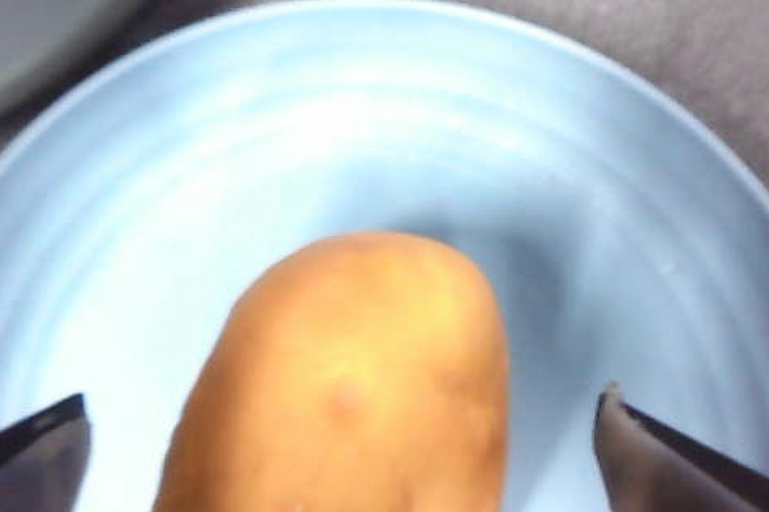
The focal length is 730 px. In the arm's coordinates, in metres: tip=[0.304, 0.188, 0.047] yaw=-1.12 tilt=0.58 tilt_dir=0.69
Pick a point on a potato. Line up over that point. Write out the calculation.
Potato: at (340, 438)
Spot straight below the gripper: (343, 413)
Gap right in the image ≈ 0.003 m
Gap up in the image ≈ -0.004 m
Image right, in the arm's axes = (cos(yaw), sin(yaw)) = (cos(-1.12), sin(-1.12)) = (0.436, -0.900)
Image up, in the arm's axes = (-sin(yaw), cos(yaw)) = (0.900, 0.436)
Move = gap right × image right + gap up × image up = 0.003 × (0.436, -0.900) + (-0.004) × (0.900, 0.436) = (-0.002, -0.004) m
New position = tip + move = (0.304, 0.188) + (-0.002, -0.004) = (0.302, 0.184) m
Length of the move = √((-0.002)² + (-0.004)²) = 0.004 m
Lined up already (within 0.02 m)? 0.004 < 0.02, so yes
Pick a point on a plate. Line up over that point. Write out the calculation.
Plate: at (301, 113)
Spot straight below the gripper: (343, 413)
Gap right in the image ≈ -0.014 m
Gap up in the image ≈ 0.069 m
Image right, in the arm's axes = (cos(yaw), sin(yaw)) = (cos(-1.12), sin(-1.12)) = (0.436, -0.900)
Image up, in the arm's axes = (-sin(yaw), cos(yaw)) = (0.900, 0.436)
Move = gap right × image right + gap up × image up = -0.014 × (0.436, -0.900) + 0.069 × (0.900, 0.436) = (0.056, 0.043) m
New position = tip + move = (0.304, 0.188) + (0.056, 0.043) = (0.360, 0.231) m
Length of the move = √(0.056² + 0.043²) = 0.071 m
Lined up already (within 0.02 m)? 0.071 ≥ 0.02, so no
